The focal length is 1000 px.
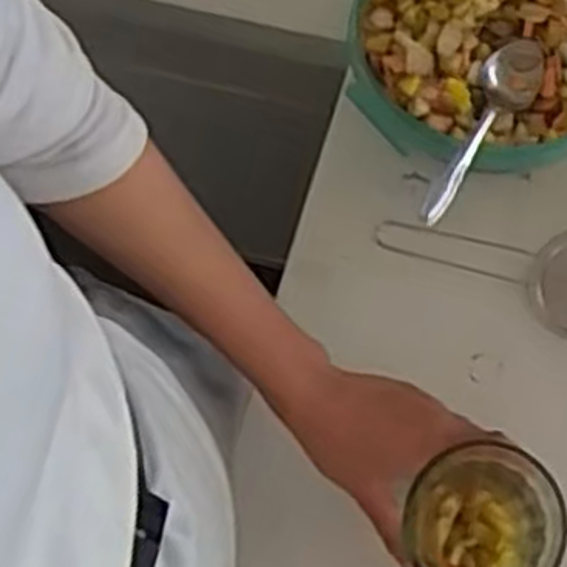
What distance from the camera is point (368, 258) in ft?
2.197

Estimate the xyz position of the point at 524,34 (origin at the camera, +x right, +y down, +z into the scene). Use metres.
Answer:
(0.162, -0.167, 0.648)

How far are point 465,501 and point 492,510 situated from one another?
18 millimetres

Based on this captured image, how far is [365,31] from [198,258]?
0.215 meters

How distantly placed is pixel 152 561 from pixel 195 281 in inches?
5.70

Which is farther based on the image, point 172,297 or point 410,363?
point 410,363

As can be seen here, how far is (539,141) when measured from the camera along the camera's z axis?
607mm

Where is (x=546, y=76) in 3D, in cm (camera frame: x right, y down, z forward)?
(17.4, -13.7, 64.0)

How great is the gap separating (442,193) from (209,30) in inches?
10.44

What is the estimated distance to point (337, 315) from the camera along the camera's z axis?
0.671 metres

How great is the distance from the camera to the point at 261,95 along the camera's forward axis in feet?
2.956

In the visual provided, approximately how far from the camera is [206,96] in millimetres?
913

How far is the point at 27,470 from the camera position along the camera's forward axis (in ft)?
0.978

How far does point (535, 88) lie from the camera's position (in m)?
0.641

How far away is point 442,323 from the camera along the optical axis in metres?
0.654

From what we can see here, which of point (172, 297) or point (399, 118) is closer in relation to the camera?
point (172, 297)

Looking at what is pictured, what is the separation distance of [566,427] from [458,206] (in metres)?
0.168

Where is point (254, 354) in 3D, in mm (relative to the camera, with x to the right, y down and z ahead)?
(-14, 36, 538)

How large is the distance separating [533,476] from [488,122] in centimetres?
22.0

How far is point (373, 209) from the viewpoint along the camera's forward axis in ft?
2.222
